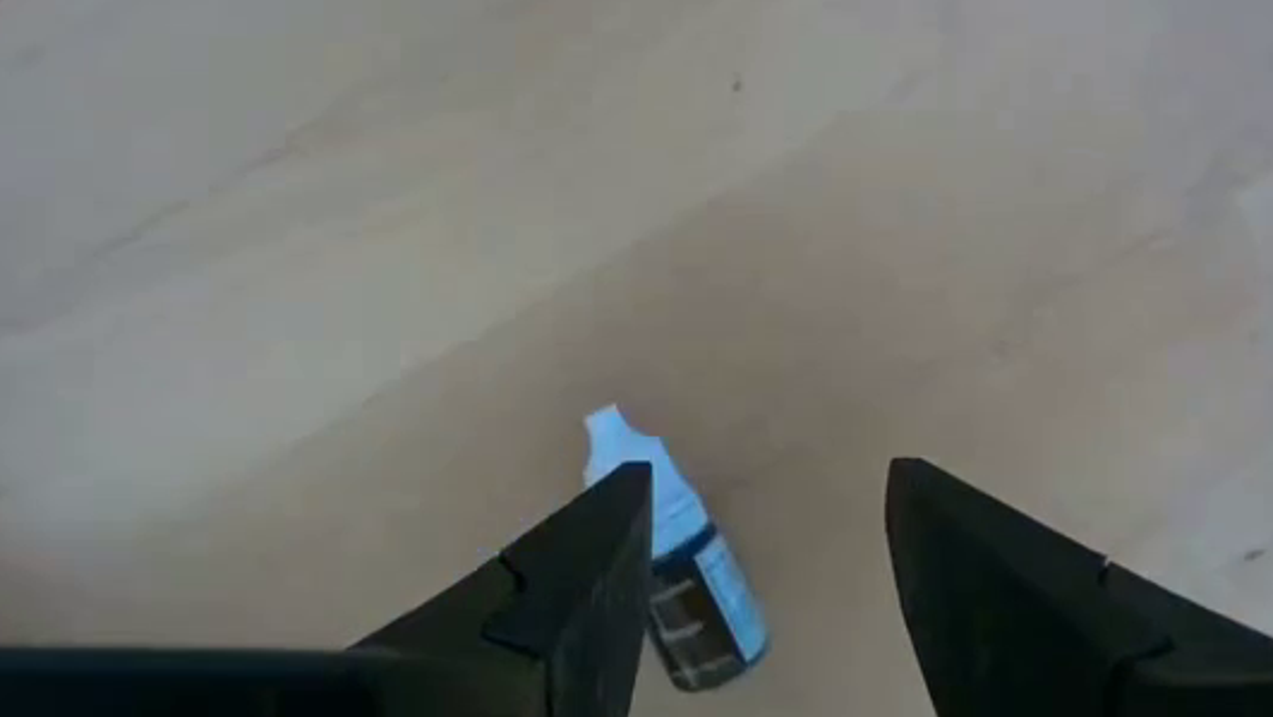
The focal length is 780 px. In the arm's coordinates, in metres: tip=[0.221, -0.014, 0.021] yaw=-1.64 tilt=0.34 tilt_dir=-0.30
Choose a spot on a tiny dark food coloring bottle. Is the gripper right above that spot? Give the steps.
Tiny dark food coloring bottle: pixel (703, 610)
Where the gripper would land: (718, 459)
Offset right in the picture ≈ -0.004 m
Offset up in the picture ≈ -0.022 m
Picture right, in the arm's axes = (cos(yaw), sin(yaw)) = (cos(-1.64), sin(-1.64)) = (-0.069, -0.998)
Picture up, in the arm's axes = (-sin(yaw), cos(yaw)) = (0.998, -0.069)
Move = offset right * picture right + offset up * picture up = -0.004 * (-0.069, -0.998) + (-0.022) * (0.998, -0.069) = (-0.022, 0.006) m
Target = tip + move = (0.221, -0.014) + (-0.022, 0.006) = (0.199, -0.008) m
Length of the move = sqrt((-0.022)^2 + 0.006^2) = 0.023 m
Lined up (within 0.02 m)? 0.023 >= 0.02, so no
